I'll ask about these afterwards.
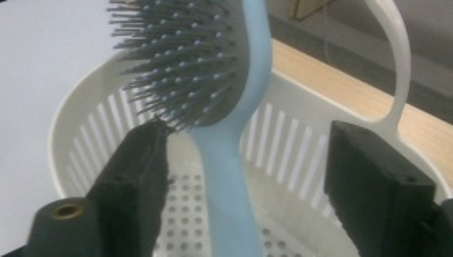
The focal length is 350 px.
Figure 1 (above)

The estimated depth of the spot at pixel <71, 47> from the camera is thirty-six centimetres.
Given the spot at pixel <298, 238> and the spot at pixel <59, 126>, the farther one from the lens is the spot at pixel <298, 238>.
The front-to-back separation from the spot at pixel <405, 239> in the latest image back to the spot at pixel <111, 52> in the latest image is twenty-nine centimetres.
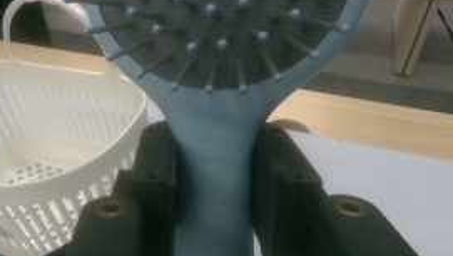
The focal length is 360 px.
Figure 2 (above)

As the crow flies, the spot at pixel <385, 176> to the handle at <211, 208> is twenty-seven centimetres.
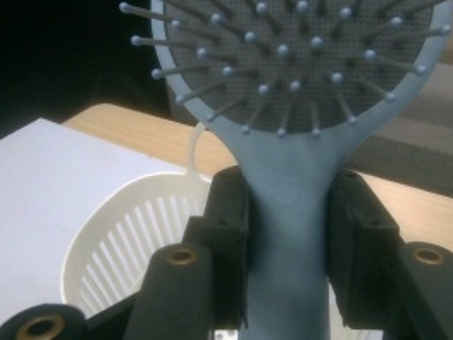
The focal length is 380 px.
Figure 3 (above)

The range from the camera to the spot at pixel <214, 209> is eight centimetres.
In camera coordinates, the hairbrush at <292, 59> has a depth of eight centimetres.
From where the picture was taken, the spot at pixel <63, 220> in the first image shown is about six centimetres away.
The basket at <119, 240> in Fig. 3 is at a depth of twenty-four centimetres.
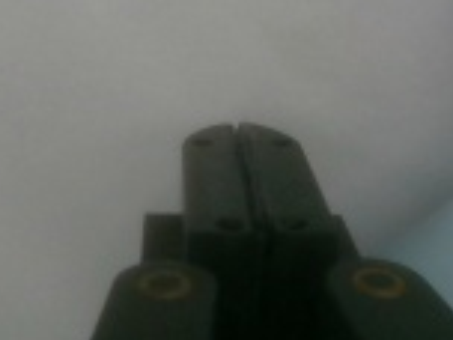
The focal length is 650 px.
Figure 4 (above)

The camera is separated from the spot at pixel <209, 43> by fourteen centimetres.
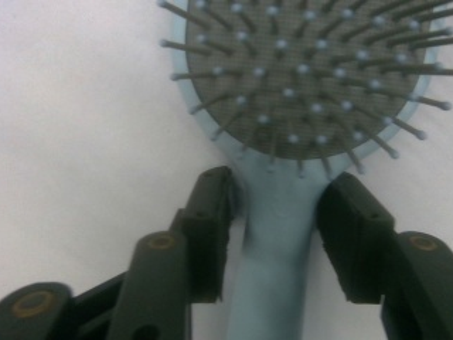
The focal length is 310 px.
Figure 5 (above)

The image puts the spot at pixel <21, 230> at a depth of twelve centimetres.
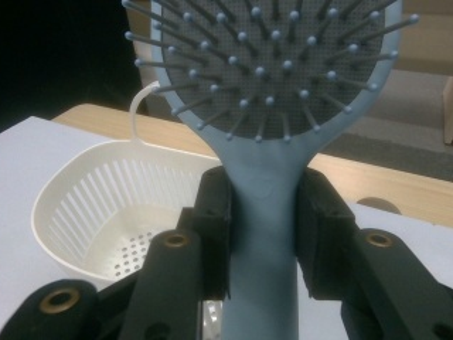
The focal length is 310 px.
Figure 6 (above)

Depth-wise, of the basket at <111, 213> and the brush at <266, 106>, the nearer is the brush.
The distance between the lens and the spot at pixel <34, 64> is one hundred eleven centimetres.
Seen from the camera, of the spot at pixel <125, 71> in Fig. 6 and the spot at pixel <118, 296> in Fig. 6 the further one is the spot at pixel <125, 71> in Fig. 6.
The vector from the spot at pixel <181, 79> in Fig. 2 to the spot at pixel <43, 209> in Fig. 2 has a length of fifteen centimetres.
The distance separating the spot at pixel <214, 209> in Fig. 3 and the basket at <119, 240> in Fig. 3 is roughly eighteen centimetres.
